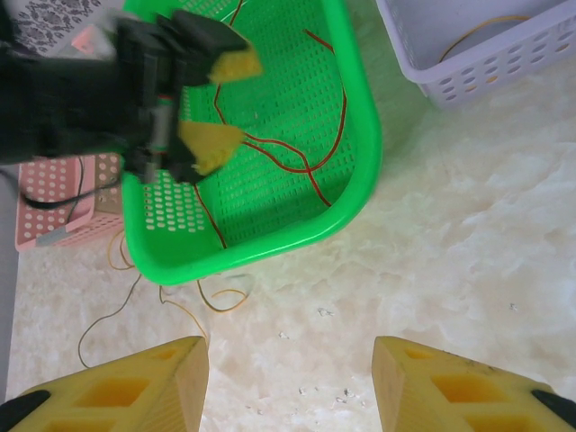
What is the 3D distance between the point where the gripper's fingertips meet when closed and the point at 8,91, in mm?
182

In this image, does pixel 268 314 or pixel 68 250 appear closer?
pixel 268 314

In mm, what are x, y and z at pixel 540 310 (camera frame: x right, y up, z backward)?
(177, -63, -246)

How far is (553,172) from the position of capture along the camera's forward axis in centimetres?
25.4

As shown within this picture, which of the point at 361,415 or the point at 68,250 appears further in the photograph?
the point at 68,250

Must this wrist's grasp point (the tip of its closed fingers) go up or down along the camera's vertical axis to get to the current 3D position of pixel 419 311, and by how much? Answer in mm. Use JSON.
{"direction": "down", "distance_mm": 40}

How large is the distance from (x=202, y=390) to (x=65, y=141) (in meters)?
0.17

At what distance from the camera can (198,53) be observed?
208 mm

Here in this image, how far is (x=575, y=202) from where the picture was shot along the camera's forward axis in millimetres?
245

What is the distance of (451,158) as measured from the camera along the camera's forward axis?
29.3cm

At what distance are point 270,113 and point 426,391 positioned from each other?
36.9 centimetres

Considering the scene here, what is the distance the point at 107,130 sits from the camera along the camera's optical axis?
0.20 meters

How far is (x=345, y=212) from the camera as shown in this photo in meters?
0.23

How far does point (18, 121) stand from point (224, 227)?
250 millimetres

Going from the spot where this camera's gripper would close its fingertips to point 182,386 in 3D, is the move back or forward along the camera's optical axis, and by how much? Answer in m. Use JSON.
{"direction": "back", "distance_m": 0.018}

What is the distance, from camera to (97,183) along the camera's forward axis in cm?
43.7

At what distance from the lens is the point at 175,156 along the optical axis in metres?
0.25

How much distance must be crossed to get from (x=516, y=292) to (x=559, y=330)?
3.4 centimetres

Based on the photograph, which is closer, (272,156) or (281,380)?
(281,380)

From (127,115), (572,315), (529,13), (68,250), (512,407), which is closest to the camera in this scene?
(512,407)

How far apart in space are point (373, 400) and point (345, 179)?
0.20 meters

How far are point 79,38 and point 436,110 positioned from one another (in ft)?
1.68

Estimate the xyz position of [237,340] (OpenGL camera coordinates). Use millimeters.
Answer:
(-55, -130, -381)

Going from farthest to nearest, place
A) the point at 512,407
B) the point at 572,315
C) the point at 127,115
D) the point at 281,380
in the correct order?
the point at 281,380 > the point at 572,315 > the point at 127,115 > the point at 512,407

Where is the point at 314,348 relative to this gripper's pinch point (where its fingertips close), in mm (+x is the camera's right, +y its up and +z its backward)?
(24, -86, -239)

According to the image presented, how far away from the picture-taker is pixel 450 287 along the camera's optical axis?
279mm

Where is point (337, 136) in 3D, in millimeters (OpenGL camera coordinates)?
(47, 80, -337)
